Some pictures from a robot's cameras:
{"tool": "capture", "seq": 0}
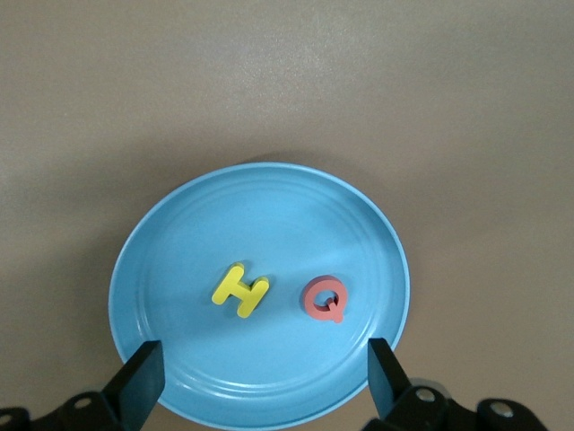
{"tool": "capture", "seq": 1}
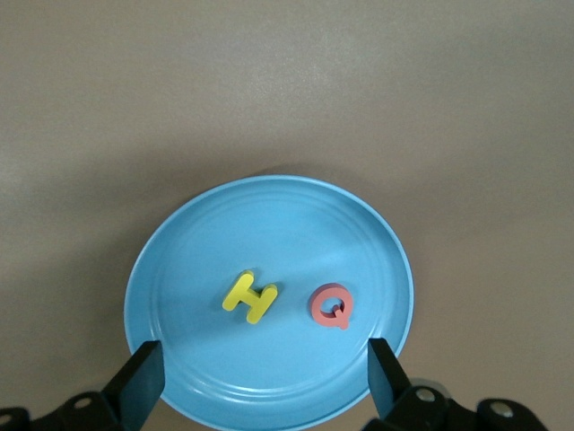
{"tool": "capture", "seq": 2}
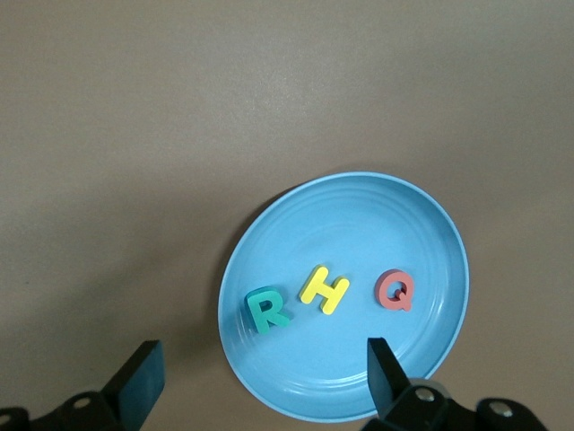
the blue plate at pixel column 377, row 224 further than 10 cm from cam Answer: Yes.
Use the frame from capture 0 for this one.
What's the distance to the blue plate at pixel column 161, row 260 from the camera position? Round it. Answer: 23 cm.
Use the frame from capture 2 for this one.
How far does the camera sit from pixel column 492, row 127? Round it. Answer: 28 cm.
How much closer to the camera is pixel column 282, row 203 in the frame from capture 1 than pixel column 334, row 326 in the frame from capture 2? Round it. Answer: 5 cm.
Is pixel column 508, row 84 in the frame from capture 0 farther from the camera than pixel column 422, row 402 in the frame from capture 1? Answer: Yes.
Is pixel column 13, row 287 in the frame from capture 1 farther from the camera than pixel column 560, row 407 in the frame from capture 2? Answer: No.
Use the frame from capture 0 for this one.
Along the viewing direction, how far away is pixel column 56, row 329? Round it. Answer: 24 cm.
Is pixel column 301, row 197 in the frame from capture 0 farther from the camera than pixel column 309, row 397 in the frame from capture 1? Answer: No.
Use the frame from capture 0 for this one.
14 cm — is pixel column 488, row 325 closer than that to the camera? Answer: No.
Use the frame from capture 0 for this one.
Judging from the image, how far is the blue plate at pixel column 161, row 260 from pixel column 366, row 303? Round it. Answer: 15 cm.
